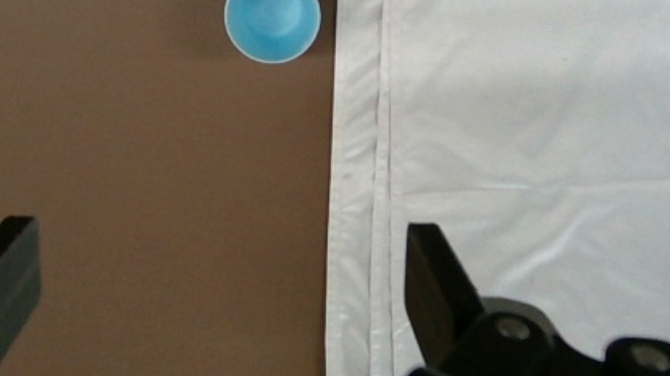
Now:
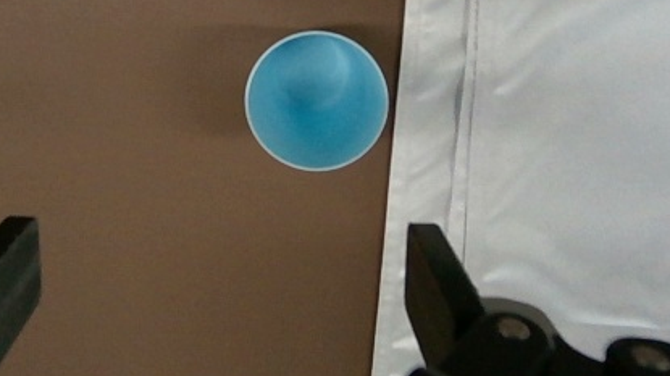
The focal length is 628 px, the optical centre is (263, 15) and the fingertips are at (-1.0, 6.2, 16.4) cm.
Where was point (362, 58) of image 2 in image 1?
out of view
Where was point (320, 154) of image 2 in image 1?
[278, 52]
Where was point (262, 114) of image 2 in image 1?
[237, 27]
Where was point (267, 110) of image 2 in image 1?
[240, 25]
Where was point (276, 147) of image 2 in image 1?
[248, 49]
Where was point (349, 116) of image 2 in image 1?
[296, 27]
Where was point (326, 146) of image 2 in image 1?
[282, 47]
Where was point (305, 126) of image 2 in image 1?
[269, 41]
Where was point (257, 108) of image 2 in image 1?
[233, 23]
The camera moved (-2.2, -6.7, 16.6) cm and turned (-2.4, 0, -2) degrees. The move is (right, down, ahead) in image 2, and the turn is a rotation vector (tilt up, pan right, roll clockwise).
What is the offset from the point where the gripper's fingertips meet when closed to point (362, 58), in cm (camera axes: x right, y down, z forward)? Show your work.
Match in image 1: out of view, so can't triangulate
Depth ≈ 38.9 cm
Right of the camera = (x − centre x) × depth ÷ focal length = (362 − 263) × 38.9 ÷ 628 = 6.1 cm
Down from the camera = (y − centre y) × depth ÷ focal length = (58 − 15) × 38.9 ÷ 628 = 2.7 cm
From the fingertips = (right, down, depth) − fingertips = (6.1, 2.7, 38.9) − (-1.0, 6.2, 16.4) = (7.1, -3.5, 22.5) cm
Between the fingers? no
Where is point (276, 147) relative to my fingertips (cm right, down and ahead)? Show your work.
Match in image 1: (248, 49)
Lens distortion: small
Corrected for the turn = (248, 49) rotated by (2.4, 0, 2) degrees = (247, 22)
Disparity in y = 22 − 147 = -125 px
Pixels from centre = 22 − 15 = 7 px
Depth = (focal length × move down − pixels from centre × move ahead) ÷ disparity = (628 × (-6.7) − 7 × 16.6) ÷ (-125) = (-4207.6 − 116.2) ÷ (-125) = -4323.8 ÷ (-125) = 34.6 cm
Right of the camera = (x − centre x) × depth ÷ focal length = (276 − 263) × 34.6 ÷ 628 = 0.7 cm
Down from the camera = (y − centre y) × depth ÷ focal length = (147 − 15) × 34.6 ÷ 628 = 7.3 cm
From the fingertips = (right, down, depth) − fingertips = (0.7, 7.3, 34.6) − (-1.0, 6.2, 16.4) = (1.7, 1.1, 18.2) cm
Between the fingers? no
